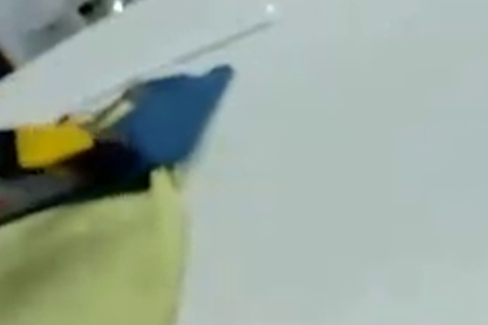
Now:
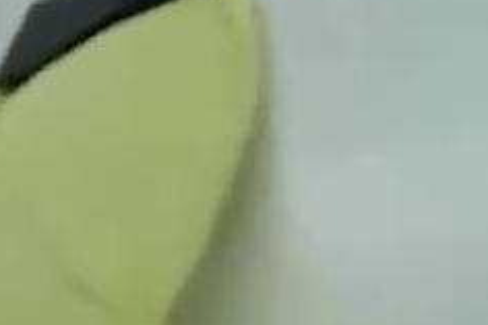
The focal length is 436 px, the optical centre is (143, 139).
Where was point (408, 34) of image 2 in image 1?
out of view
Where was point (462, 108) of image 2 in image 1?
out of view
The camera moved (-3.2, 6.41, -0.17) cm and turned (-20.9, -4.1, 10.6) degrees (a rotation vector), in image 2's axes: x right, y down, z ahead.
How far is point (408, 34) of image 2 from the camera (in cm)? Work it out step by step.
In image 1: out of view, so can't triangulate
Depth by eye ≈ 15.5 cm
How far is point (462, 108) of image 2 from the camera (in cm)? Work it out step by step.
In image 1: out of view, so can't triangulate
Depth by eye ≈ 12.5 cm
